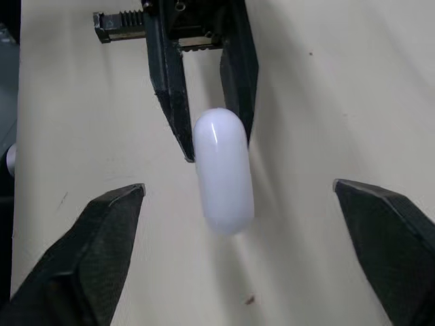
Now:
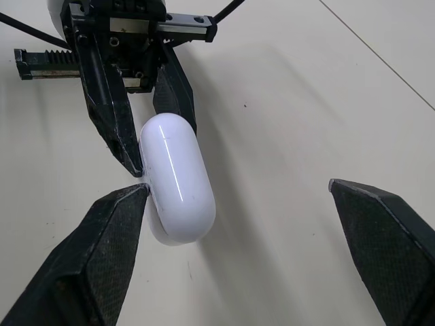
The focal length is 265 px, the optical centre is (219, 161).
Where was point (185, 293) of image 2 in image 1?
[243, 252]
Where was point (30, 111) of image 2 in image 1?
[94, 47]
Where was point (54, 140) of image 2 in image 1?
[118, 81]
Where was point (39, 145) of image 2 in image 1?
[103, 85]
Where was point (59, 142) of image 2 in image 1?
[123, 84]
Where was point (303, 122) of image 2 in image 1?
[393, 85]
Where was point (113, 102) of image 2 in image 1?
moved
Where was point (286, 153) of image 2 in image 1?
[367, 121]
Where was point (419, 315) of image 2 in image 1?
on the gripper
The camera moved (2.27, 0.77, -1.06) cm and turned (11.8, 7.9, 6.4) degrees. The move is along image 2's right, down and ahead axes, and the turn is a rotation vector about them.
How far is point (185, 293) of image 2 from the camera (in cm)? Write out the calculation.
In image 1: (243, 252)
Lens distortion: small
Without the rotation = (243, 252) rotated by (-11.8, -7.9, -6.4) degrees = (221, 316)
Parallax in x = 221 - 185 = 36 px
Pixels from centre = 221 - 219 = 2 px
Depth = (focal length * move right - pixels from centre * move ahead) / parallax = (265 * 2.27 - 2 * (-1.06)) / 36 = (601.55 - (-2.12)) / 36 = 603.67 / 36 = 16.8 cm
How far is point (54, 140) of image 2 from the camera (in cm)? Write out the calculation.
In image 1: (118, 81)
Lens distortion: small
Without the rotation = (118, 81) rotated by (-11.8, -7.9, -6.4) degrees = (73, 148)
Parallax in x = 73 - 54 = 19 px
Pixels from centre = 73 - 219 = -146 px
Depth = (focal length * move right - pixels from centre * move ahead) / parallax = (265 * 2.27 - (-146) * (-1.06)) / 19 = (601.55 - 154.76) / 19 = 446.79 / 19 = 23.5 cm
